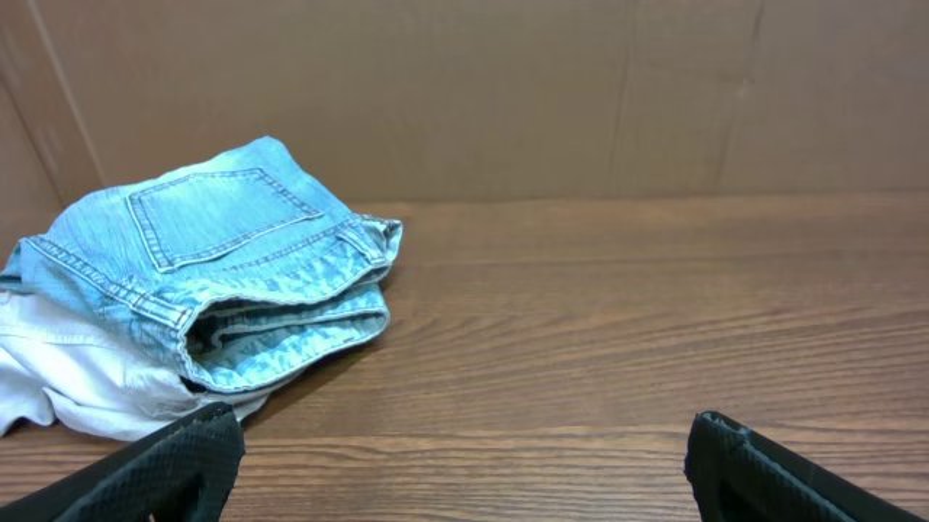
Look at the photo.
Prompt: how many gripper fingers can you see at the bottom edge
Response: Two

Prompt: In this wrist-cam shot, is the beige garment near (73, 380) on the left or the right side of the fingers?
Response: The beige garment near (73, 380)? left.

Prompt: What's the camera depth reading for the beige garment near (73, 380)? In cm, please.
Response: It's roughly 29.8 cm from the lens.

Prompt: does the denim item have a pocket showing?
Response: Yes, a stitched patch pocket

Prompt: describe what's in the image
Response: Light blue denim lies on top of a white garment at the left of a brown wood-grain surface, with brown panels behind and two black gripper fingers in the foreground.

